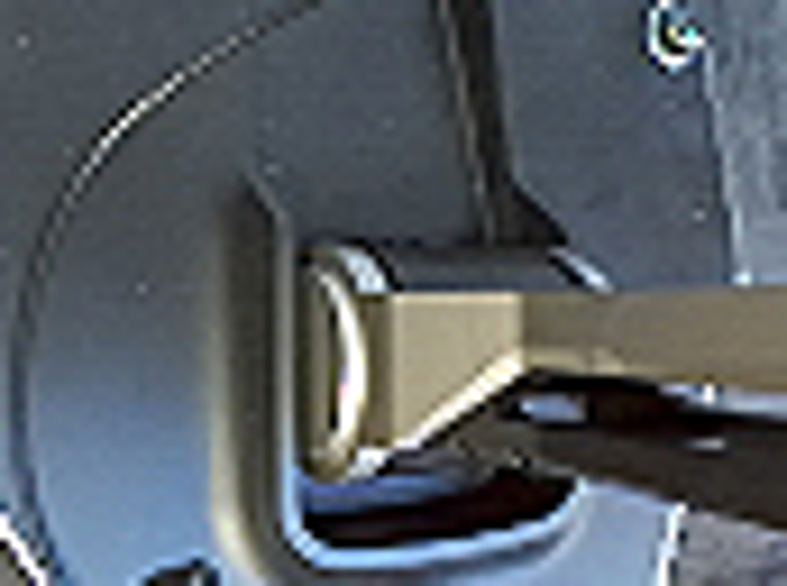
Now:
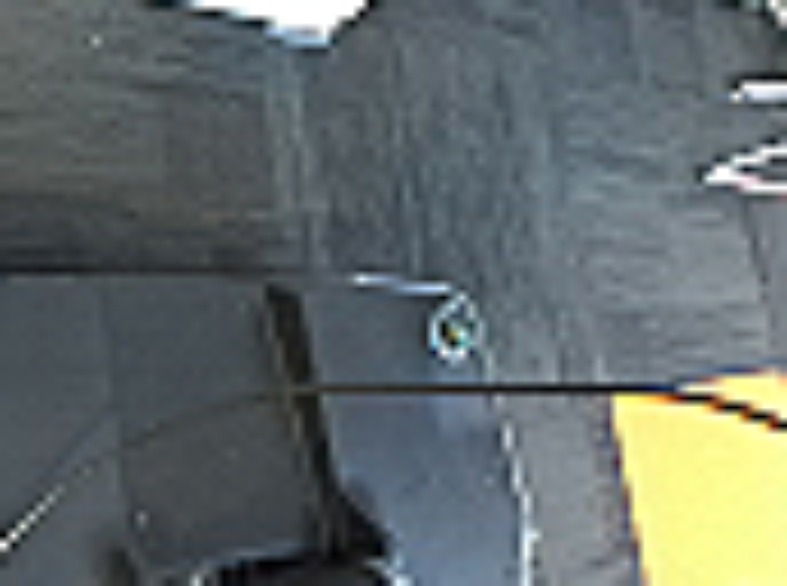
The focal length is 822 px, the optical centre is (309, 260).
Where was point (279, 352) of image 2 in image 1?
[453, 36]
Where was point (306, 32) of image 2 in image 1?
out of view
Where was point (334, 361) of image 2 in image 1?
[519, 37]
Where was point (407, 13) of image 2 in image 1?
out of view
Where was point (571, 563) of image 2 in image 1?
hidden
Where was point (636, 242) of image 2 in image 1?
out of view
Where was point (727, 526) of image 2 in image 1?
out of view
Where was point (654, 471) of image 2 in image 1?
out of view
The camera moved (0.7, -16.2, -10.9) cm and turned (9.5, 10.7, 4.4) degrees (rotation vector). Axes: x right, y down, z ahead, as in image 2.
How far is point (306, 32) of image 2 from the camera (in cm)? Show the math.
Same point in image 1: out of view, so can't triangulate
Depth by eye ≈ 119.5 cm
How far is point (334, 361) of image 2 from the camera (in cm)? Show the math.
Same point in image 1: (519, 37)
Lens distortion: small
With the camera's turn undone = (519, 37) rotated by (-9.5, -10.7, -4.4) degrees = (346, 174)
Parallax in y = 174 - 361 = -187 px
Pixels from centre = 174 - 260 = -86 px
Depth = (focal length × move down - pixels from centre × move ahead) / parallax = (822 × (-16.2) - (-86) × (-10.9)) / (-187) = (-13316.4 - 937.4) / (-187) = -14253.8 / (-187) = 76.2 cm
